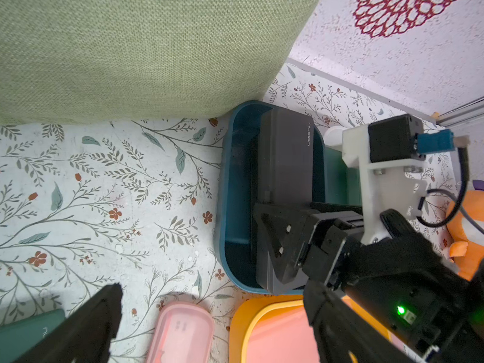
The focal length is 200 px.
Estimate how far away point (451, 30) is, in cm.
38.8
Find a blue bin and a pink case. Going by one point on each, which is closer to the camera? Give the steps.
Blue bin: pixel (234, 194), depth ≈ 32.3 cm
Pink case: pixel (185, 324), depth ≈ 25.6 cm
Compare the depths: 25.6 < 32.3
Answer: pink case
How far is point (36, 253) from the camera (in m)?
0.232
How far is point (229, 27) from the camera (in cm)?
15.7
